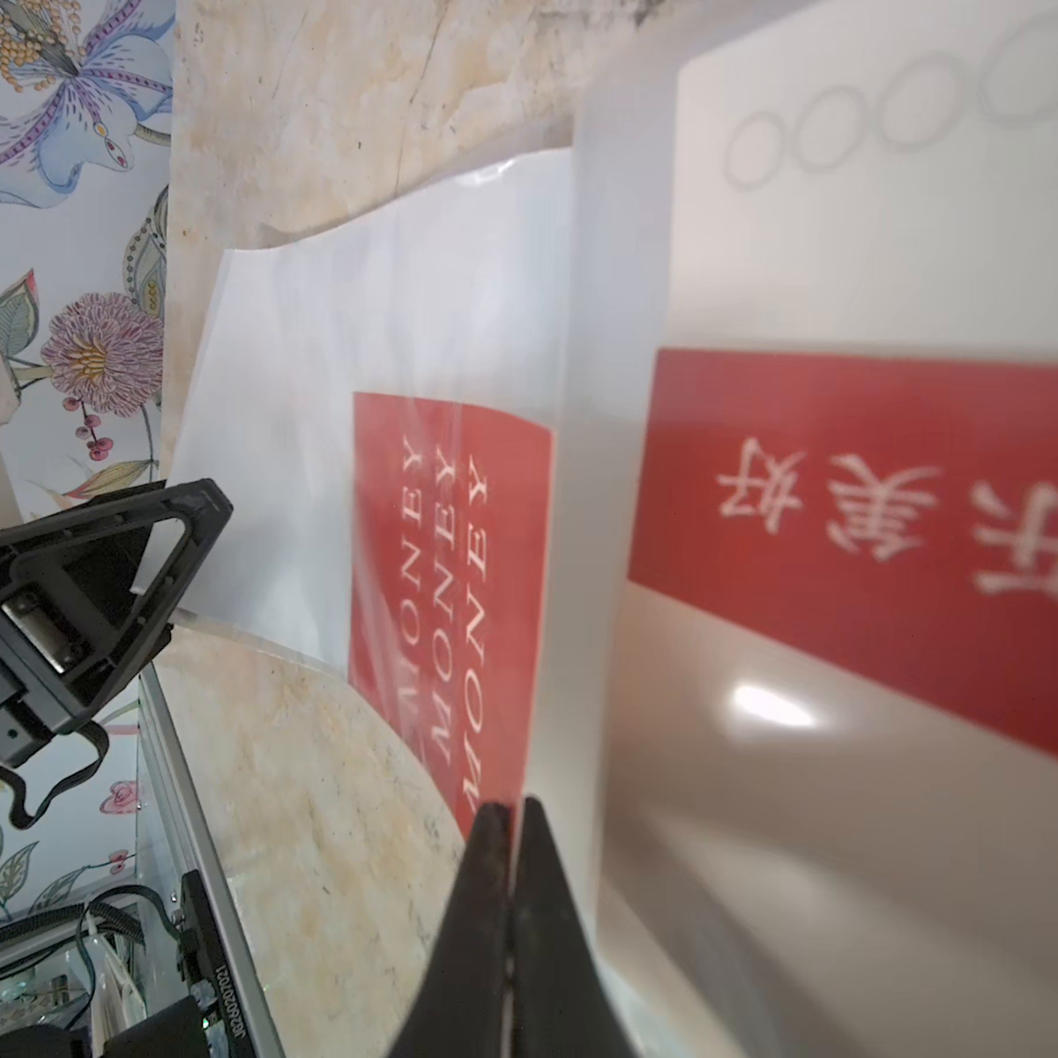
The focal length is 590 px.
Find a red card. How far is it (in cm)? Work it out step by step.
Position in the image: (452, 465)
Edge pixels: (446, 802), (453, 403)
Apparent span = √((453 − 446)² + (802 − 403)²) = 399 px
Actual span ≈ 10.0 cm
Distance = focal length × actual span ÷ apparent span = 590 × 10.0 ÷ 399 = 14.8 cm
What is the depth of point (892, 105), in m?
0.07
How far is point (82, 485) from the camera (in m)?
0.49
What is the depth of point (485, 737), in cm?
13.5
